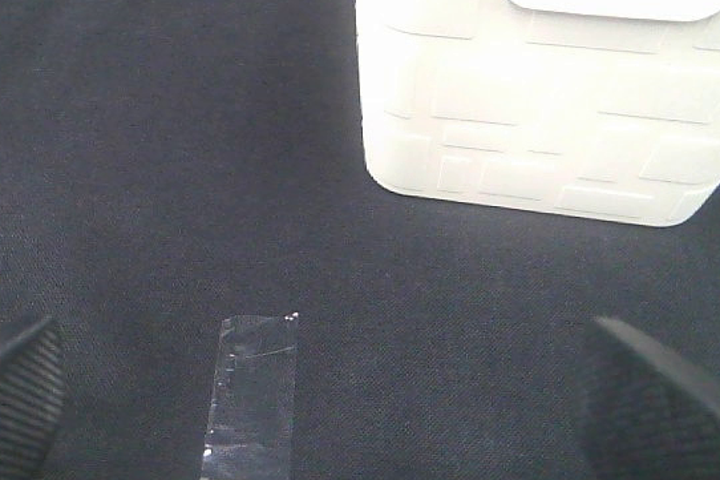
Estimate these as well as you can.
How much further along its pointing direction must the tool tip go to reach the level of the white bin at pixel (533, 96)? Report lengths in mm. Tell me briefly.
Something like 224 mm.

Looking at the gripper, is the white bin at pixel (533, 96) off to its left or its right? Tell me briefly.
Pretty sure it's right.

